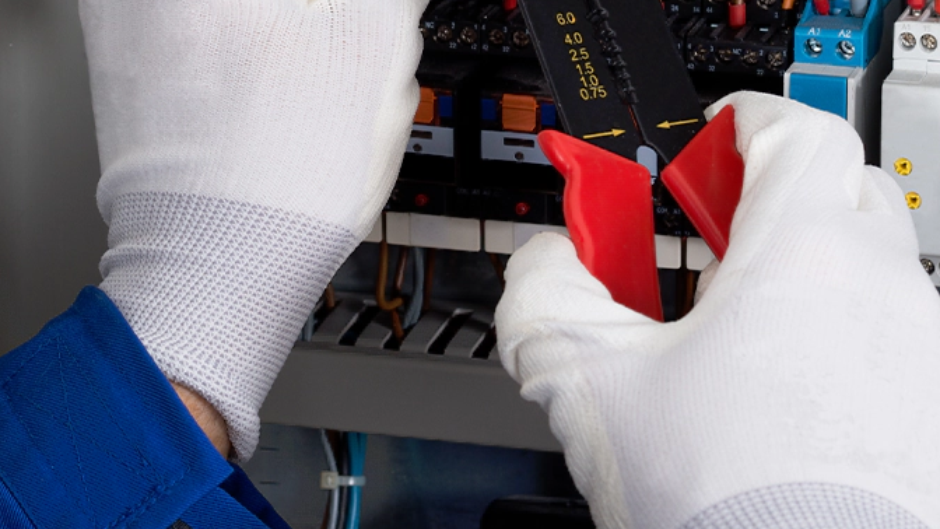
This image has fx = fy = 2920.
Looking at the glove cuff @ (x=220, y=293), how wide is it? Tell me briefly.
=> A gripper closing on the glove cuff @ (x=220, y=293) needs an opening of about 0.062 m.
From where this photo was taken, how far away is the glove cuff @ (x=220, y=293)? Tell me briefly.
=> The depth of the glove cuff @ (x=220, y=293) is 0.780 m.
What's the camera's distance to the white knit glove @ (x=265, y=55)? Tell me briefly.
=> In camera coordinates, the white knit glove @ (x=265, y=55) has a depth of 0.794 m.
